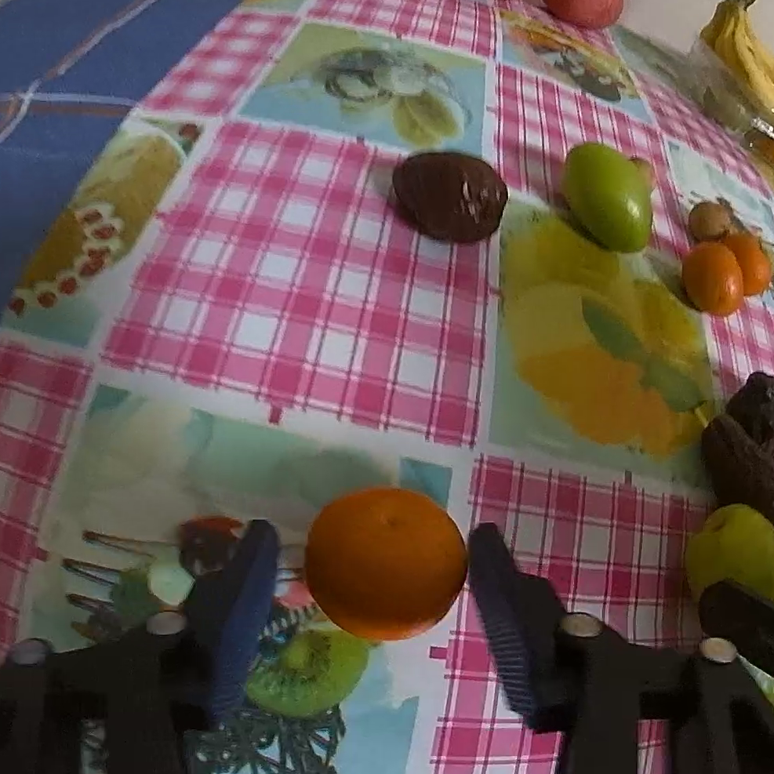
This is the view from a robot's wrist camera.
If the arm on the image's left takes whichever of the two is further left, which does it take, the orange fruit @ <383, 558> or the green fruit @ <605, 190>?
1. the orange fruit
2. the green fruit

1.

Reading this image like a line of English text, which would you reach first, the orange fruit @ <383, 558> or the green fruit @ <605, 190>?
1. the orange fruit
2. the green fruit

1.

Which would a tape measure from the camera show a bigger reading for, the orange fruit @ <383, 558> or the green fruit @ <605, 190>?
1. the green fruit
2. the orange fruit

1.

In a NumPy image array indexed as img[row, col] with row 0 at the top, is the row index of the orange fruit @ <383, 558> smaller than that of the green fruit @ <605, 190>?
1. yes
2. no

2.

